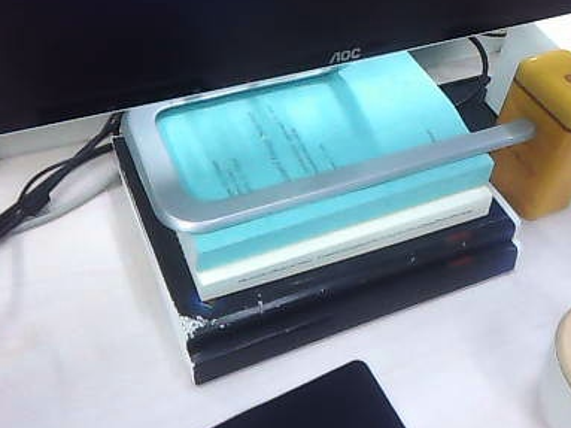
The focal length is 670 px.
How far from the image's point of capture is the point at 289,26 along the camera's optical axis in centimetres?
42.8

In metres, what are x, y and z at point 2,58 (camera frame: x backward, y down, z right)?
(-0.369, -0.083, -0.150)

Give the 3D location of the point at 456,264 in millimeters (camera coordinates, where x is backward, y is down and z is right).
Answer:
(-560, 43, 144)

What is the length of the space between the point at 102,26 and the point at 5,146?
30.9cm

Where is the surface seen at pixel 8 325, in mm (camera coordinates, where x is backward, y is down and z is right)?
(-535, 84, -208)

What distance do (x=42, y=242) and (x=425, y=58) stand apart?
0.46 metres

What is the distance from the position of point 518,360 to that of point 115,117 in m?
0.41

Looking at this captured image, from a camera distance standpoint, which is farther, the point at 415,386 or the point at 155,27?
the point at 415,386

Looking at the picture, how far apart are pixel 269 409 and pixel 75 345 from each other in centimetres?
15.4

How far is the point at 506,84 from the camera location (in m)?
0.69

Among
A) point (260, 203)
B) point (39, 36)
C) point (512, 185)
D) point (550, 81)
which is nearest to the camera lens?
point (39, 36)

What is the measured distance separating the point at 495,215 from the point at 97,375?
34.1 centimetres

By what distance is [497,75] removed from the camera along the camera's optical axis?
704 millimetres

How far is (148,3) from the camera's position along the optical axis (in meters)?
0.38

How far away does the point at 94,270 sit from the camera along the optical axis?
22.48 inches

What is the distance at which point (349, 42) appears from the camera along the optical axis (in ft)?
1.51

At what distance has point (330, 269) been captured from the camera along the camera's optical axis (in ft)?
1.73

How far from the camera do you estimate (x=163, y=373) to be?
1.693 feet

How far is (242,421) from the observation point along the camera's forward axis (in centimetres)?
49.3

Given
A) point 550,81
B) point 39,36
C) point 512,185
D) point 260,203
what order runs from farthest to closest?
1. point 512,185
2. point 550,81
3. point 260,203
4. point 39,36

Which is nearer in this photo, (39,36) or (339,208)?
(39,36)

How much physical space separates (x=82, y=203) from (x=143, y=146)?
0.13 m

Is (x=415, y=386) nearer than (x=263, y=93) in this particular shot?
Yes
